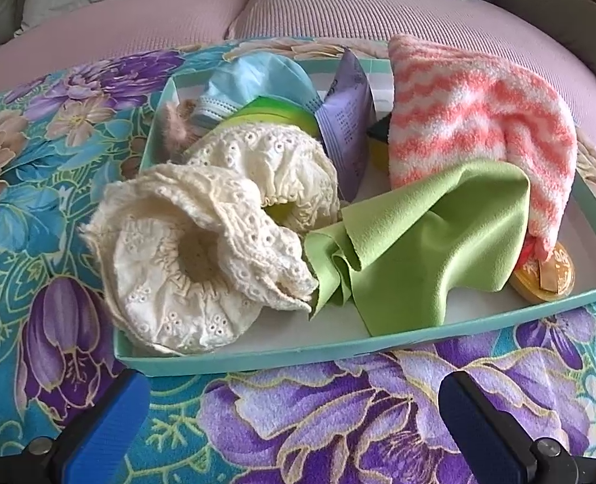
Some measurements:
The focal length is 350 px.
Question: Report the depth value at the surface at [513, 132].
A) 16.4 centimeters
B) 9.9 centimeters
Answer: A

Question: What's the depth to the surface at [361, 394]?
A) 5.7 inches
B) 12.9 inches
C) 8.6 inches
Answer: A

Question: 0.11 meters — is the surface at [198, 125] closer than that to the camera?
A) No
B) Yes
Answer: A

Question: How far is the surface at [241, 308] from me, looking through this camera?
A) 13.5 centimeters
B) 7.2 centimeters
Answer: A

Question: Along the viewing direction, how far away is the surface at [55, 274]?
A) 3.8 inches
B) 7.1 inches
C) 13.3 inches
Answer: B

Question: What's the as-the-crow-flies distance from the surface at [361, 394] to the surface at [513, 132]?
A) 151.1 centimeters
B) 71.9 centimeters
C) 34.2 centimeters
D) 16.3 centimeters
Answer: D

